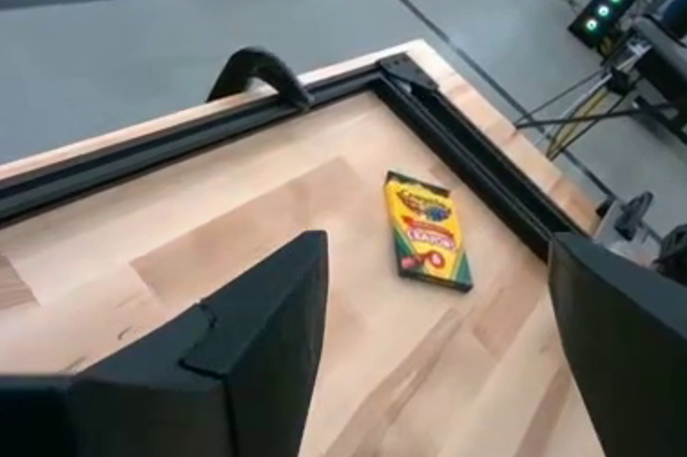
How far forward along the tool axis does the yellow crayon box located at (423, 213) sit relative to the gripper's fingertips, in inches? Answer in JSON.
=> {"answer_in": 15.0}
